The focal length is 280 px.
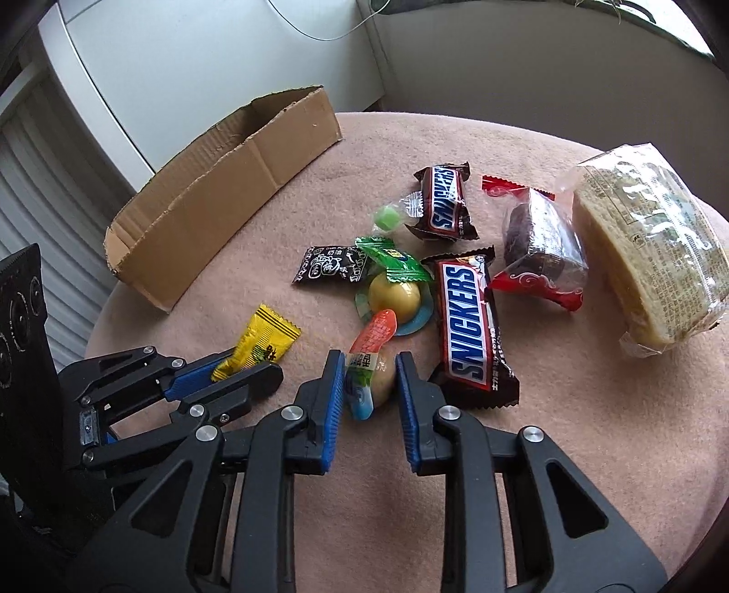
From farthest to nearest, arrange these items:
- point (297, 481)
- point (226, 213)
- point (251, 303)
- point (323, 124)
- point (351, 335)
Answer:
point (323, 124) > point (226, 213) > point (251, 303) > point (351, 335) > point (297, 481)

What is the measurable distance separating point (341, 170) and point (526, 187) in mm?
157

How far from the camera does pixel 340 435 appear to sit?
114mm

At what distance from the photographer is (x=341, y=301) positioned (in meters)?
0.157

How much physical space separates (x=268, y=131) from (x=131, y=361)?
196 mm

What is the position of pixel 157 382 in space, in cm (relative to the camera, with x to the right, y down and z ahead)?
(-10.8, 4.9, 10.9)

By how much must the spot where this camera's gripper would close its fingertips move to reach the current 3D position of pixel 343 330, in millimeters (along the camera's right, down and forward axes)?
(-13, -14, 17)

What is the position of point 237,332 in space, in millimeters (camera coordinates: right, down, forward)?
(-80, 28, 161)

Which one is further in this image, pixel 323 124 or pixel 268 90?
pixel 268 90

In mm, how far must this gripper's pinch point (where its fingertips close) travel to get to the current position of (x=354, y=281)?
48

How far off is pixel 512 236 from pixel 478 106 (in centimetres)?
64.0

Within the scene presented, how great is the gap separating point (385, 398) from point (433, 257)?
0.237 feet

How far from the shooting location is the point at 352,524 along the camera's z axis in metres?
0.089

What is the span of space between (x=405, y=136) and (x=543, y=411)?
248 mm

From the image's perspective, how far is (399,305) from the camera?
5.13 inches

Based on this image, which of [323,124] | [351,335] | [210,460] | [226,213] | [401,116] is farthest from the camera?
[401,116]

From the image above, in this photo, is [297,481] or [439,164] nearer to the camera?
[297,481]

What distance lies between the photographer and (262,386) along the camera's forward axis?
12.4 cm

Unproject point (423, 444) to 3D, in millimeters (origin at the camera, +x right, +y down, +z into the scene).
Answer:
(16, 44, 69)

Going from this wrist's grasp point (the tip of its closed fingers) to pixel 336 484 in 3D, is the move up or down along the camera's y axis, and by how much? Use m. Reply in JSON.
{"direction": "down", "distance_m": 0.050}

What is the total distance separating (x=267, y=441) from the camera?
6.4cm

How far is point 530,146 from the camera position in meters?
0.191

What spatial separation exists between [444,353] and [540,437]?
5.3cm

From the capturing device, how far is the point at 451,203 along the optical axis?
0.499 ft

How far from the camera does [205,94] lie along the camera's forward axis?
307mm

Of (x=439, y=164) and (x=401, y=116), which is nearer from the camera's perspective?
(x=439, y=164)

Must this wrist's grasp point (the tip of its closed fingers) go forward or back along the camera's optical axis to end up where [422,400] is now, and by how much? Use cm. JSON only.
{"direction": "back", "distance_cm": 4.4}
